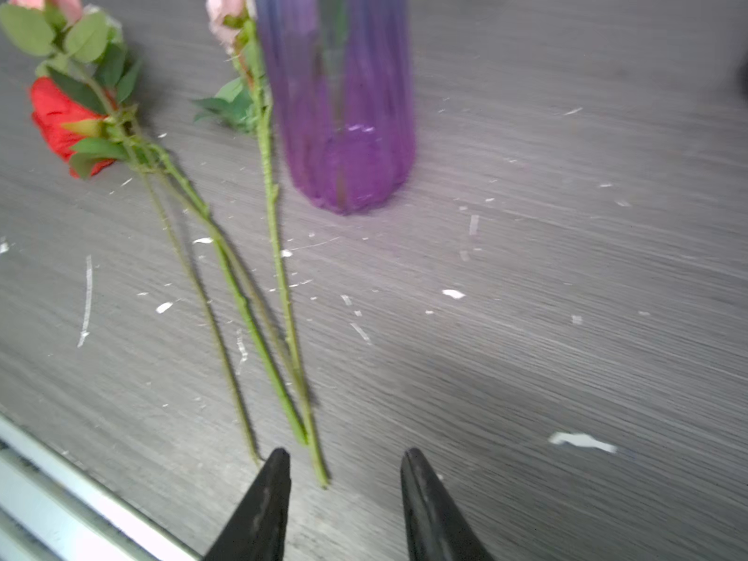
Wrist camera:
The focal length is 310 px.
Along the camera's left-right direction, which way would the red rose near 57,110 have to move to get farther from the blue-to-purple ribbed vase: right or left? left
If I put my fingers on the left side of the blue-to-purple ribbed vase, from the camera's view, are they between the blue-to-purple ribbed vase and the red rose near 57,110? yes
For which would a laser rangefinder at the camera measure a shorter light flight time: the red rose near 57,110 or the blue-to-purple ribbed vase? the blue-to-purple ribbed vase
